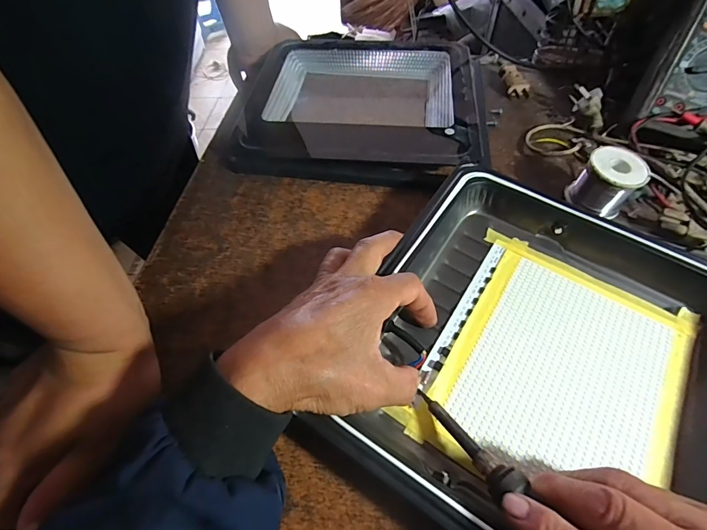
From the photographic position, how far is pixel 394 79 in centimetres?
52.5

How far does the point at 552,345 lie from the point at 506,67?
401mm

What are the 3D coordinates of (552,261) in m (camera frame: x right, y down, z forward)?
(0.175, -0.003, 0.332)

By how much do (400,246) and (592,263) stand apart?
6.81 inches

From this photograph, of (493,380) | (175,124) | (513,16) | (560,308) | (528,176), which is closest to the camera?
(493,380)

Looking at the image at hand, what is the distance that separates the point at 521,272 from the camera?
0.325m

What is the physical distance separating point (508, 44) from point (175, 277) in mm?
968

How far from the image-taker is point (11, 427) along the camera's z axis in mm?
220

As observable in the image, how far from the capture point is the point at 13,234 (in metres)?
0.186

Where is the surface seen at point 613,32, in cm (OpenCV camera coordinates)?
(33.5, -30.0, 48.8)

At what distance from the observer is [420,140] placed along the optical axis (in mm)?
414

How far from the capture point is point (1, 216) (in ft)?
0.591

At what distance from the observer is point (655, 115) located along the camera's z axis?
0.404 metres

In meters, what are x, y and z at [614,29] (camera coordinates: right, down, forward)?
(0.334, -0.301, 0.484)

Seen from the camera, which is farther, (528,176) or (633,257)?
(528,176)

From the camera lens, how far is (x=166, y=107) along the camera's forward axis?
0.499 meters

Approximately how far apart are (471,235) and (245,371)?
24.0 centimetres

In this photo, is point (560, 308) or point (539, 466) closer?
point (539, 466)

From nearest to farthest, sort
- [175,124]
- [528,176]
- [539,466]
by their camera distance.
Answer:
[539,466]
[528,176]
[175,124]

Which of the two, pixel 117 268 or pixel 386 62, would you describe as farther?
pixel 386 62

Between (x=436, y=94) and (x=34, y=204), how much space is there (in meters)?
0.436

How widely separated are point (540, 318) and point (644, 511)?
5.77 inches

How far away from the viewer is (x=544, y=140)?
0.444 m
